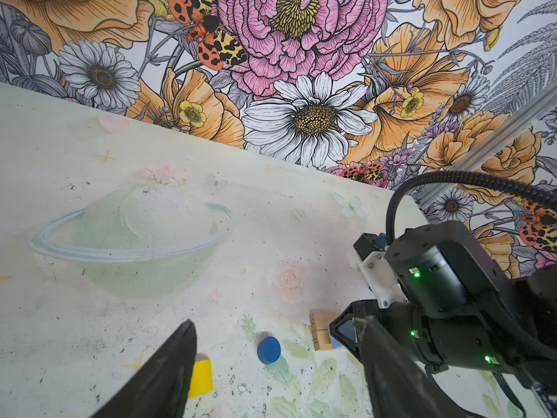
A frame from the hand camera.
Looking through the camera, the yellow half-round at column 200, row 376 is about 0.281 meters away.
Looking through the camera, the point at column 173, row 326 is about 0.312 meters away.
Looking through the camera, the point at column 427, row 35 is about 0.471 meters away.
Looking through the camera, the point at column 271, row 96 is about 0.519 meters away.
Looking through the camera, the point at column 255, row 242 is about 0.444 meters away.
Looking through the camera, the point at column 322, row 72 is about 0.496 meters away.
